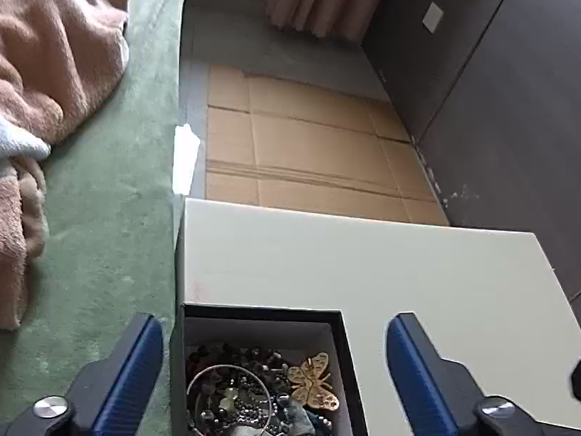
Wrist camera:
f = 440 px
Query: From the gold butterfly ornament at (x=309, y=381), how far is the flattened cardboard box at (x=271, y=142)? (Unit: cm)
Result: 98.1 centimeters
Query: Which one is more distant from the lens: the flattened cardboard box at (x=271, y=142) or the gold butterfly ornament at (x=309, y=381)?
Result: the flattened cardboard box
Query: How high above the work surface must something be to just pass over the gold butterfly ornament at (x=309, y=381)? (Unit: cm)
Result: 3.3 centimeters
